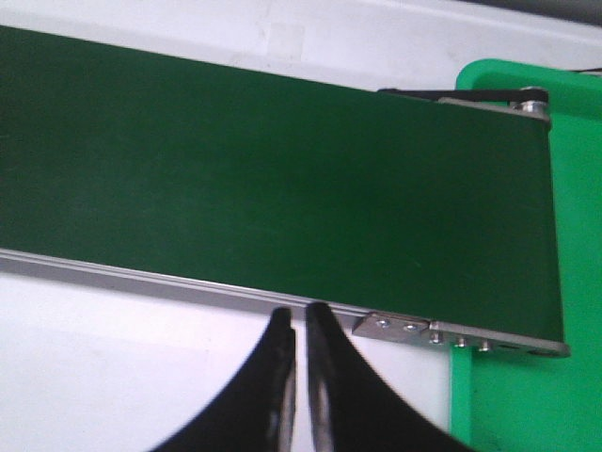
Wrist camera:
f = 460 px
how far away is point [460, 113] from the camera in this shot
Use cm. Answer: That's 31.5 cm.
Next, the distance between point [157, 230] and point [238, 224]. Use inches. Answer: roughly 1.8 in
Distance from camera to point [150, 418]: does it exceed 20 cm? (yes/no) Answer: Yes
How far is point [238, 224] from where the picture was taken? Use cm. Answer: 27.4 cm from the camera.
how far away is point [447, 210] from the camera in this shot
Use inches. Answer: Estimated at 11.3 in.
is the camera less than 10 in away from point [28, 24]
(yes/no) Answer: No
